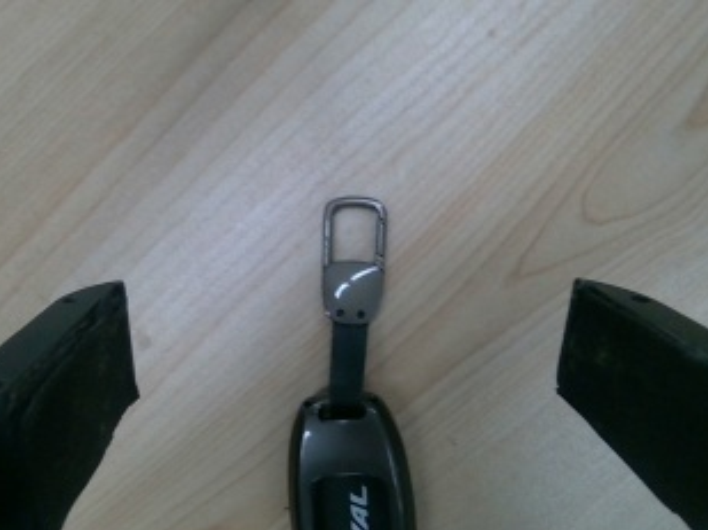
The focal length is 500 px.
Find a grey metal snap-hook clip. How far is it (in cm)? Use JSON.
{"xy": [354, 278], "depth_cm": 16.7}
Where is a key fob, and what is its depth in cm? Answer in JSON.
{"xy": [354, 515], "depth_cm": 16.2}
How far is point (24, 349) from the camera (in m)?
0.070
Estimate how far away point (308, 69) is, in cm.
17.2
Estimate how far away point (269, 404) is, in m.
0.181
